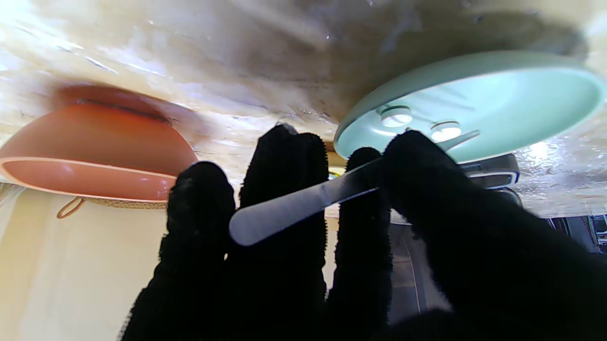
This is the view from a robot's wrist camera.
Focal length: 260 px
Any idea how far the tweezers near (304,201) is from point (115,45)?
9 centimeters.

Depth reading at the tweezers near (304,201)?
8 centimeters.

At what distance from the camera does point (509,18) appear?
8 centimeters.

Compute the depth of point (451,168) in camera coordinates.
7 centimeters.

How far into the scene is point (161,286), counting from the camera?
7 centimeters.

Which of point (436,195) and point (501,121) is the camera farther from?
Point (501,121).

